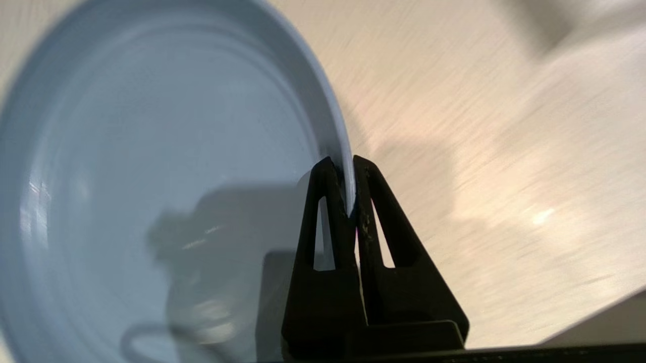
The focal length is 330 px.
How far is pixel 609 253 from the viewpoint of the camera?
18.6 centimetres

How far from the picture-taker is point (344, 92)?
226 mm

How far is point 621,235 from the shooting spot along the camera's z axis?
0.619 ft

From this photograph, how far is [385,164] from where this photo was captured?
0.21 m

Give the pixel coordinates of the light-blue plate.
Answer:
(152, 166)
